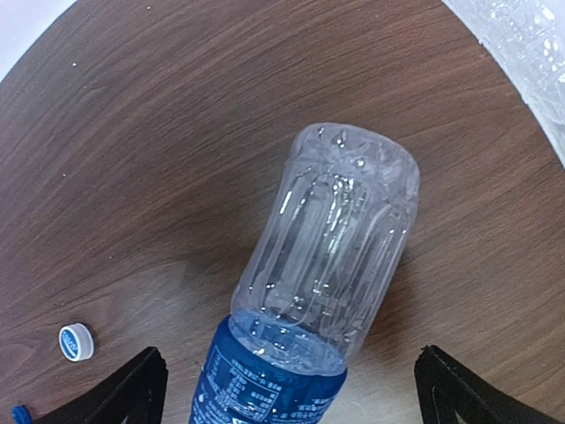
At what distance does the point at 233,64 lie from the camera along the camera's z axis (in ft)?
0.642

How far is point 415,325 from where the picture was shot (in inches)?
5.82

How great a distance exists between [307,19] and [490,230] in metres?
0.188

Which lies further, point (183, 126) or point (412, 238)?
point (183, 126)

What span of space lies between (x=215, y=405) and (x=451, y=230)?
0.486 ft

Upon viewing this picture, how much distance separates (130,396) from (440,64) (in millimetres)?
233

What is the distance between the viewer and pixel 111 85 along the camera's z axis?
0.222m

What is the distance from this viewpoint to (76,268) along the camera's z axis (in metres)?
0.201

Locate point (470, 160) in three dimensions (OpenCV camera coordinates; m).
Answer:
(0.109, -0.030, 0.153)

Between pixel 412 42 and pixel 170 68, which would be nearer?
pixel 412 42

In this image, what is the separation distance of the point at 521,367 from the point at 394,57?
216 millimetres

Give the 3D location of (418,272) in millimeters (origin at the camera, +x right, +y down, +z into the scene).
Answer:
(72, 34, 152)

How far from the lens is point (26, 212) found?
0.229m

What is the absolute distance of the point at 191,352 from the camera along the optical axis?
17.1cm

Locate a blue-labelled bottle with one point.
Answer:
(327,256)

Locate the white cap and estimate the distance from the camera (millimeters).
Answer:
(76,342), 175 millimeters

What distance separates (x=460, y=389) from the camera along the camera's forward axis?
6.3cm

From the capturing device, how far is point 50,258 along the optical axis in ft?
0.690

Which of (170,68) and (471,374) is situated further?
(170,68)
